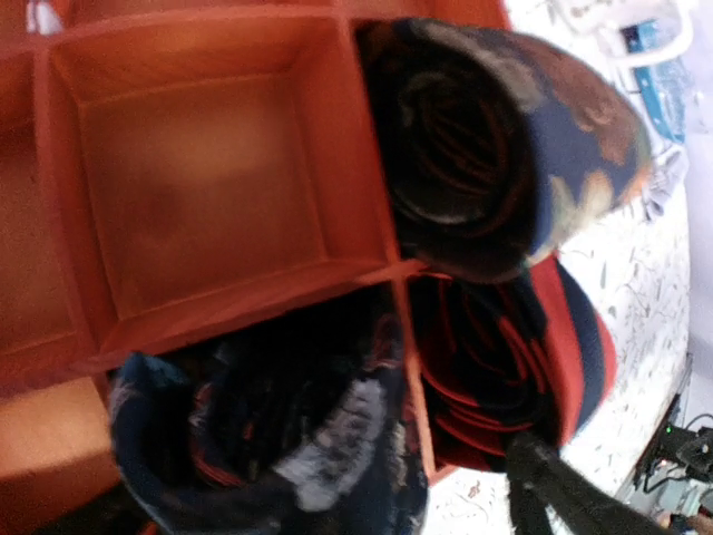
fingertip-to-orange divided tray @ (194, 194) distance	10 cm
